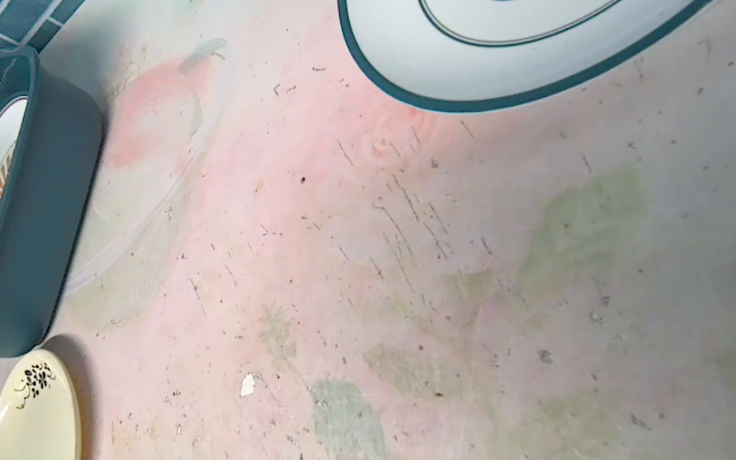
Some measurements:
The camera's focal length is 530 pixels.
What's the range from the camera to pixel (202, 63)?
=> The depth of pixel (202, 63) is 14.5 inches.
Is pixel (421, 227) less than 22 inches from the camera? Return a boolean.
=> True
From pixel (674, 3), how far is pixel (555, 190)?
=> The segment joining pixel (674, 3) and pixel (555, 190) has a length of 2.6 inches.
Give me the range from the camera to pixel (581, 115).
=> The camera is separated from pixel (581, 115) by 8.7 inches.
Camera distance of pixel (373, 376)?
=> The camera is separated from pixel (373, 376) by 9.3 inches.
